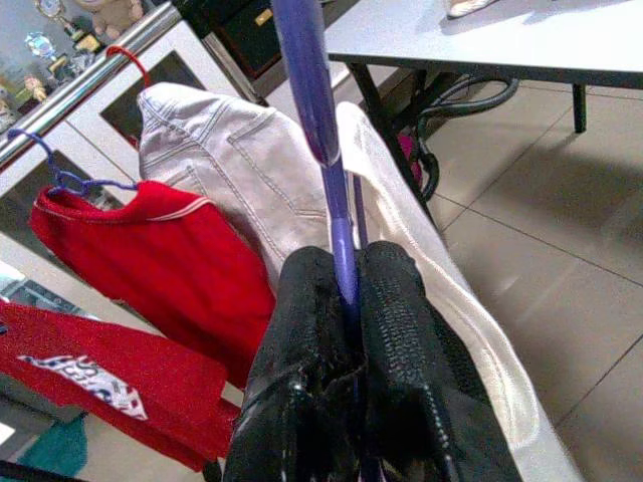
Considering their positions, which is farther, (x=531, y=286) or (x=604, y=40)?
(x=531, y=286)

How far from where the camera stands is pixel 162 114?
0.497 metres

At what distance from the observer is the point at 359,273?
8.2cm

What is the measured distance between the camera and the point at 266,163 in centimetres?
49.2

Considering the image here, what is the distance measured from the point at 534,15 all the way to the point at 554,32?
48mm

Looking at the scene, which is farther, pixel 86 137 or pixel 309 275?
pixel 86 137

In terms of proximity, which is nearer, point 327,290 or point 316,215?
point 327,290

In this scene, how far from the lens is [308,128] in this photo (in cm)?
7.1

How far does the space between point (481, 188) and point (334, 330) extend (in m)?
1.226

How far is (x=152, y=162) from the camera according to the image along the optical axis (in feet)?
1.791

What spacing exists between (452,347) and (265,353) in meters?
0.031

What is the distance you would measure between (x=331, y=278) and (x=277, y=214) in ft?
1.509

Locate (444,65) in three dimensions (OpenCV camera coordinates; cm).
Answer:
(14.8, -20.0, 47.3)

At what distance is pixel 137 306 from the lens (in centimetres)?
61.6

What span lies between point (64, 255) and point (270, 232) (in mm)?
305

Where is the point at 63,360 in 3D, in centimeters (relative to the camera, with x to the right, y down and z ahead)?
(-32.7, 16.2, 50.9)

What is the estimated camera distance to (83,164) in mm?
977

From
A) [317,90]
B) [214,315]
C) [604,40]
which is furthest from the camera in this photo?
[214,315]

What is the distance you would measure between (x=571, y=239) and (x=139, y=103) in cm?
96.5

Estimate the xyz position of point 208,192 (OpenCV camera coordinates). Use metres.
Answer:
(-0.152, -0.057, 0.547)

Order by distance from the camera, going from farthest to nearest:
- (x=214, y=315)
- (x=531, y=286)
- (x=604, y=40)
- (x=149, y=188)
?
1. (x=531, y=286)
2. (x=214, y=315)
3. (x=149, y=188)
4. (x=604, y=40)

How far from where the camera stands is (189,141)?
0.512 metres

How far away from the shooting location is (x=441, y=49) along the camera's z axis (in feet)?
1.568
